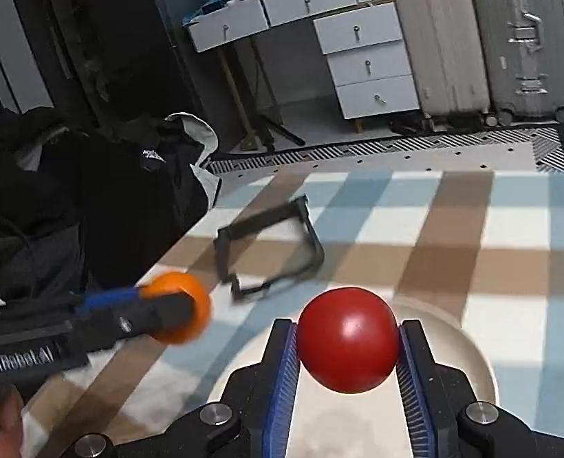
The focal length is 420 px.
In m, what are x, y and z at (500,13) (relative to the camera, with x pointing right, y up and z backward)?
(0.762, 0.795, -1.238)

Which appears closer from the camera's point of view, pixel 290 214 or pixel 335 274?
pixel 335 274

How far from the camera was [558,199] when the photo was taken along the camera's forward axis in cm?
36.7

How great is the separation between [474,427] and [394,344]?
0.043 m

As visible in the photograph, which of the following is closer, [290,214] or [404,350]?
[404,350]

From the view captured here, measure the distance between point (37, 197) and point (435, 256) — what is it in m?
0.675

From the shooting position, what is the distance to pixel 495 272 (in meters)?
0.324

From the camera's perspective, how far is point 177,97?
2.046 metres

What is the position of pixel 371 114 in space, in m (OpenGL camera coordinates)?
(0.379, 0.501, -1.766)

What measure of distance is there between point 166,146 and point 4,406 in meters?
0.875

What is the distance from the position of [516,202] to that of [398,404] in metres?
0.258

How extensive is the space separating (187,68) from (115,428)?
6.257 feet

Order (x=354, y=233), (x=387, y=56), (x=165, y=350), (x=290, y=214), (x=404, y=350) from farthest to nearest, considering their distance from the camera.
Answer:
(x=387, y=56) → (x=290, y=214) → (x=354, y=233) → (x=165, y=350) → (x=404, y=350)

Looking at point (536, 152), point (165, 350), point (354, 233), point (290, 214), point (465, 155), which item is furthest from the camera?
point (465, 155)

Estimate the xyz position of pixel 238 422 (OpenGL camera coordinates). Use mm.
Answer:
(-10, -38, -77)

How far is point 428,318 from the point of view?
0.928 feet

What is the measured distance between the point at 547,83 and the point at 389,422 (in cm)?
156.1

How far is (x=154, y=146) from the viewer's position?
0.960 meters

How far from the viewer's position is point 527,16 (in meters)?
1.188

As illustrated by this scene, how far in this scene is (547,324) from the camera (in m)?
0.259

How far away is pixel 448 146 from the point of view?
4.907ft

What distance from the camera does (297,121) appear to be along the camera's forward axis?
2272 mm

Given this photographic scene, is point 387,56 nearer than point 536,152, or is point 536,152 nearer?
point 536,152
